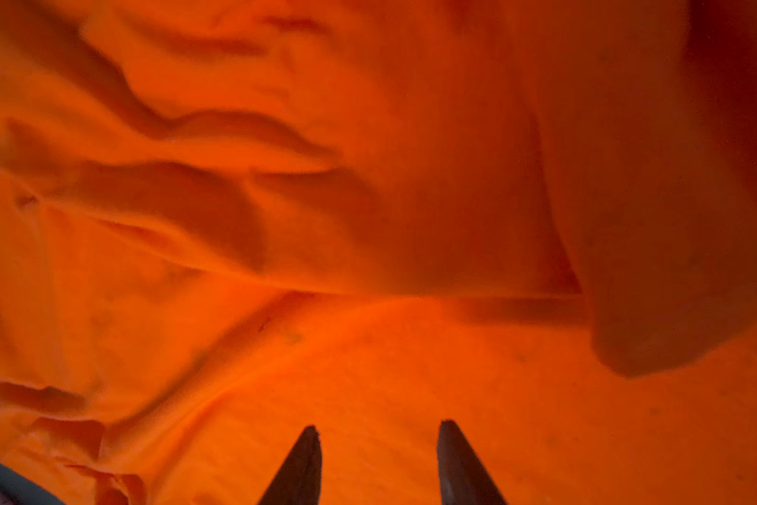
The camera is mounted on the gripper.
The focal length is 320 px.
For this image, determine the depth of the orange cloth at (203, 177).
0.131 m

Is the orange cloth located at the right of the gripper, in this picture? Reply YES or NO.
NO

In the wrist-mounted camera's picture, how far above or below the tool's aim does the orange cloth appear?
Up 0.059 m

